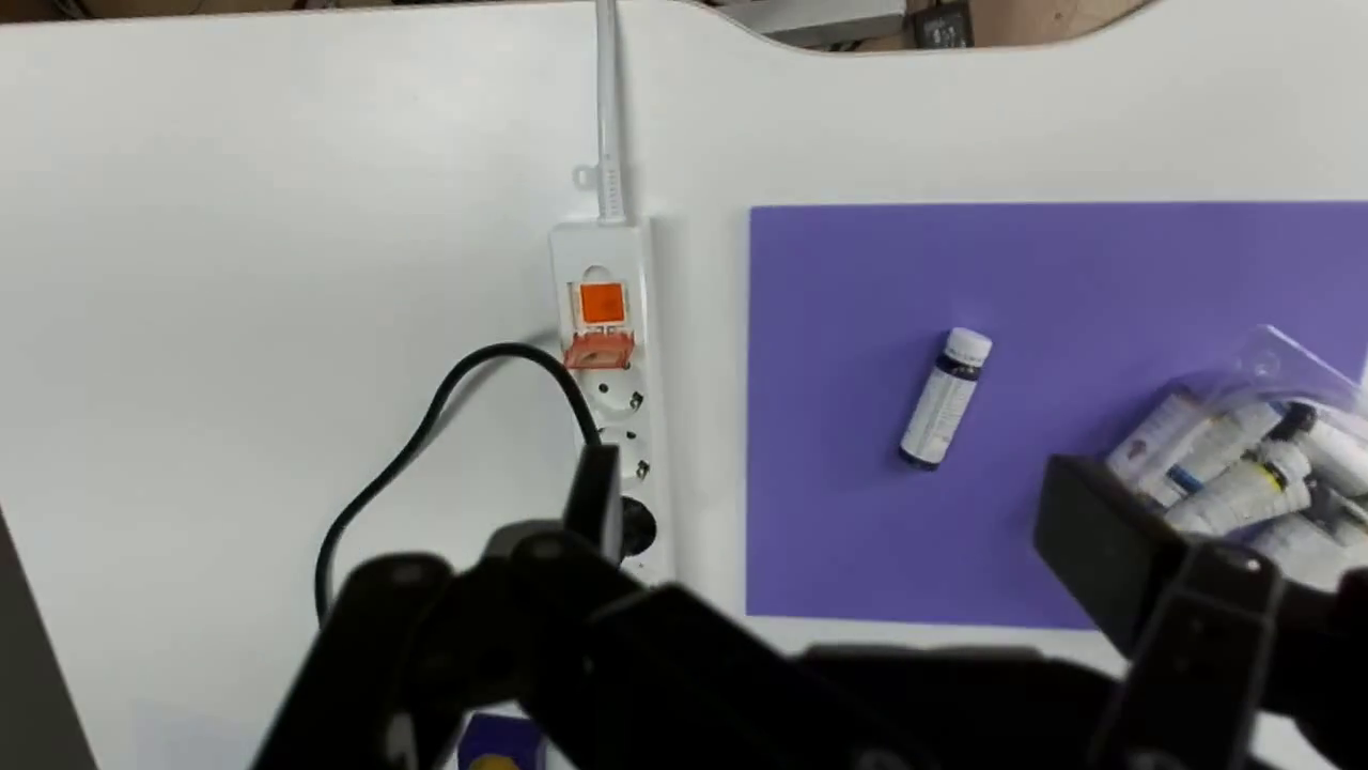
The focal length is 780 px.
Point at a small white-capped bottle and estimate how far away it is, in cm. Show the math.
Pixel: (941, 402)
Edge pixels: (915, 464), (974, 331)
Apparent span = √((974 - 915)² + (464 - 331)²) = 145 px
Physical span ≈ 7.9 cm
Depth = focal length · physical span / apparent span = 780 · 7.9 / 145 = 42.5 cm
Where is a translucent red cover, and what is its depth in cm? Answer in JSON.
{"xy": [600, 351], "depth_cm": 40.9}
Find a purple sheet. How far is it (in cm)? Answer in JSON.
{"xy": [835, 321], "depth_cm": 43.0}
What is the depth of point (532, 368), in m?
0.456
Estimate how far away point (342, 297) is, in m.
0.452
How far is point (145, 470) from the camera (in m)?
0.508
